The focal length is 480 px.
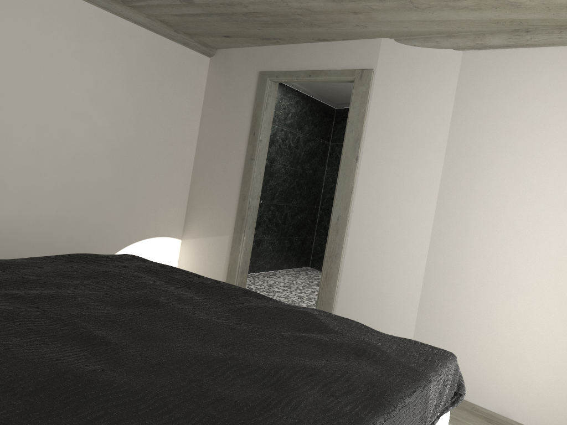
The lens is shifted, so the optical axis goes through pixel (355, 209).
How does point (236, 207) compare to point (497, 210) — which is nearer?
point (497, 210)

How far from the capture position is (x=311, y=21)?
13.5 ft

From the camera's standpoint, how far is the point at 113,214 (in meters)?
4.88

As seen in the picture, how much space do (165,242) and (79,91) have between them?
6.21ft

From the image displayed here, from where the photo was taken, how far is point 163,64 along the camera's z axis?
5.12 m

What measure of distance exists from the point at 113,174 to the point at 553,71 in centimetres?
411

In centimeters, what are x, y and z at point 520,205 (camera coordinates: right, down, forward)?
(120, -3, 354)

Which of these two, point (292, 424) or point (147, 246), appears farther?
point (147, 246)

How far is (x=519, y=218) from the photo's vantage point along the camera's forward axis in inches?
139

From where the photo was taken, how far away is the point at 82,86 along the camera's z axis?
173 inches

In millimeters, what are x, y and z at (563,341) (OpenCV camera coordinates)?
(1413, 906, 3299)

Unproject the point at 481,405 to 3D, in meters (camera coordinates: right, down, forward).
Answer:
(0.93, 1.46, 3.60)

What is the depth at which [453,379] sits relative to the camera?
82.1 inches

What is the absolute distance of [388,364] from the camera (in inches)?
73.5

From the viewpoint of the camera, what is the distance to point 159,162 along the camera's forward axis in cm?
529

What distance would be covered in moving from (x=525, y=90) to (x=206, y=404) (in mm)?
3141

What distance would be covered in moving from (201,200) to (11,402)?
4551 millimetres

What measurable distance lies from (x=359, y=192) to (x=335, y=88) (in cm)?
309

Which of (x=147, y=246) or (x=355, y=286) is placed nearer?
(x=355, y=286)

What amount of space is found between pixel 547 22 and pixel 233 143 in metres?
3.36

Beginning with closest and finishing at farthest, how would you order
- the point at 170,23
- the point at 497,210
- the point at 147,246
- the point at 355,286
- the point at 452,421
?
1. the point at 452,421
2. the point at 497,210
3. the point at 355,286
4. the point at 170,23
5. the point at 147,246

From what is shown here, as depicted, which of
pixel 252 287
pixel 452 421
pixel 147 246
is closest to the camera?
pixel 452 421

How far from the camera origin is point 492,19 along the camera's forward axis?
3.43 m
